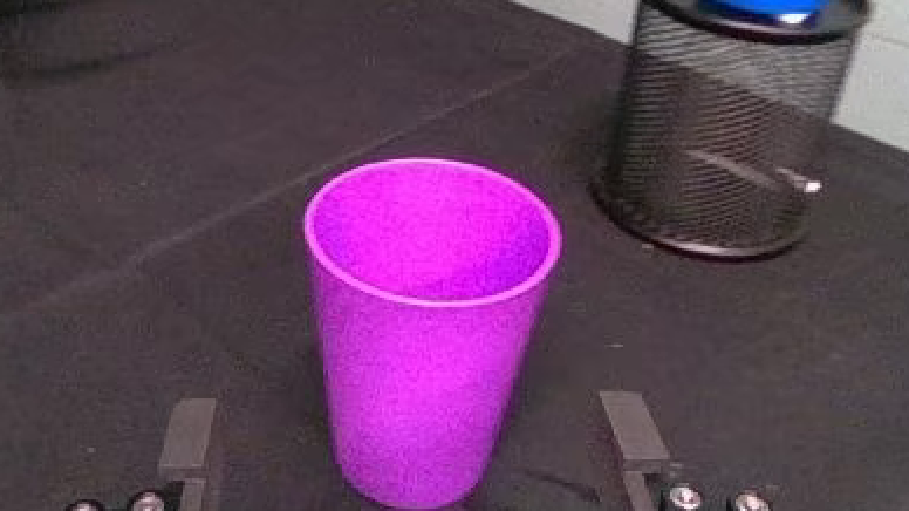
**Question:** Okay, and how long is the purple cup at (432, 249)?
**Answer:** 9.2 cm

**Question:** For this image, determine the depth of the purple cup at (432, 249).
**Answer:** 27.1 cm

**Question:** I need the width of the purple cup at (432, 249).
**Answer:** 5.4 cm

